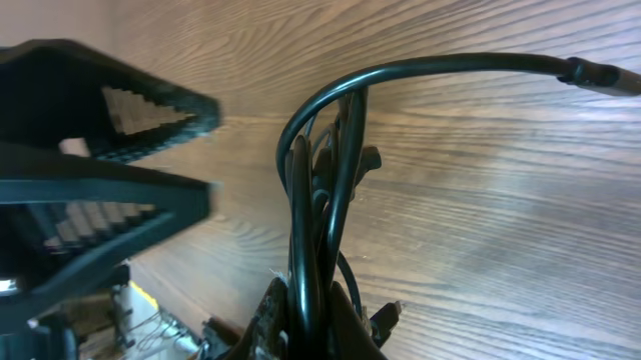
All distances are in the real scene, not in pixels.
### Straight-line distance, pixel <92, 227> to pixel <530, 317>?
They're about 310 mm apart.

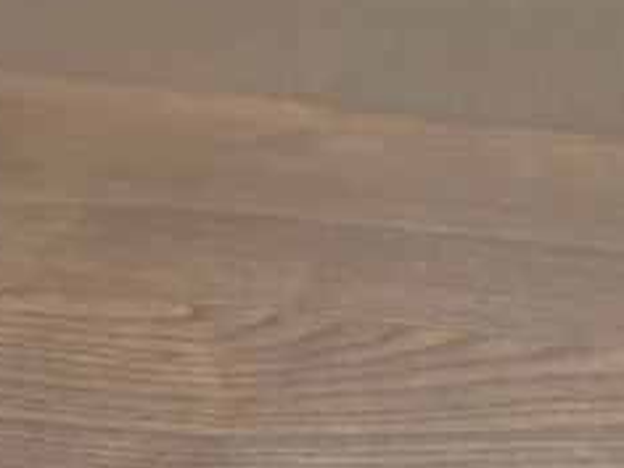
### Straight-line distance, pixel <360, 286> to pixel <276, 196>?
They're about 98 mm apart.

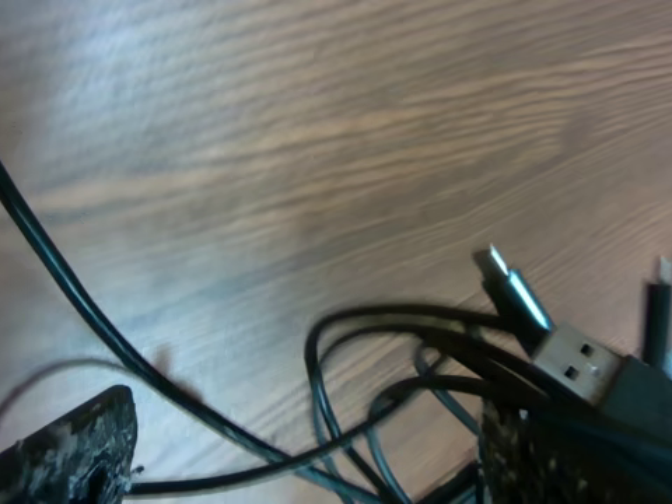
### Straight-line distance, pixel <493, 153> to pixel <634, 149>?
They're about 196 mm apart.

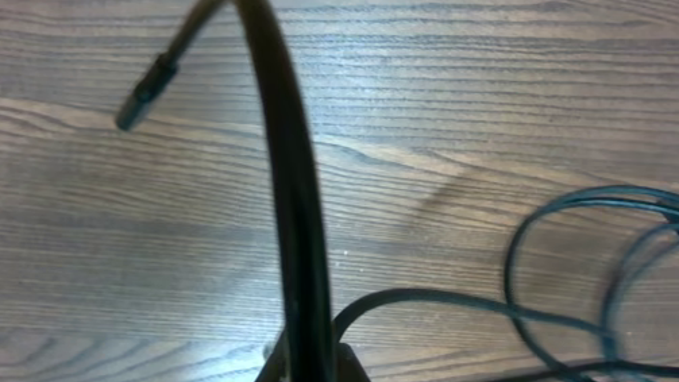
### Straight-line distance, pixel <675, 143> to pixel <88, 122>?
They're about 457 mm apart.

